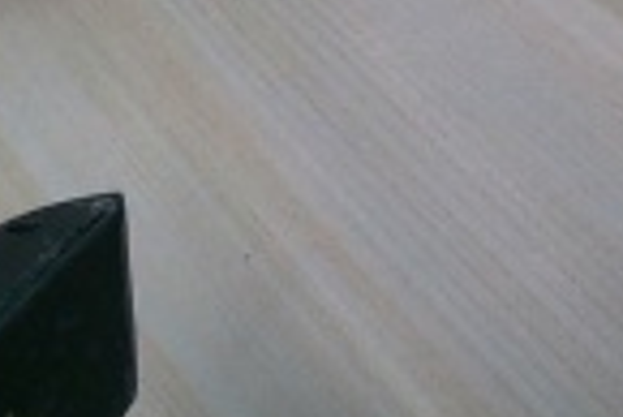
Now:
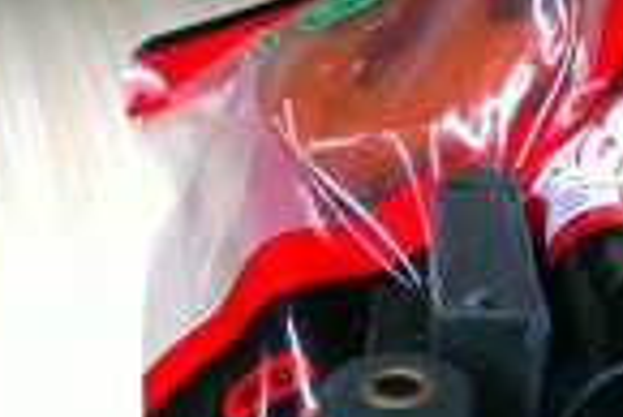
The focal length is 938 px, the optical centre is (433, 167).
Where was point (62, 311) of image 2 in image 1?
out of view
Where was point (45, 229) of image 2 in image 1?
out of view
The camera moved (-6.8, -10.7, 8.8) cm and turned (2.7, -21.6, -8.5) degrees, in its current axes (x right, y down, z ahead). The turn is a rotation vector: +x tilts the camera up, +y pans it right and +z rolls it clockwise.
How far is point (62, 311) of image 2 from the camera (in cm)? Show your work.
In image 1: out of view, so can't triangulate
Estimated depth ~ 16.3 cm
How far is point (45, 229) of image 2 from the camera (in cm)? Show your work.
In image 1: out of view, so can't triangulate
Estimated depth ~ 17.5 cm
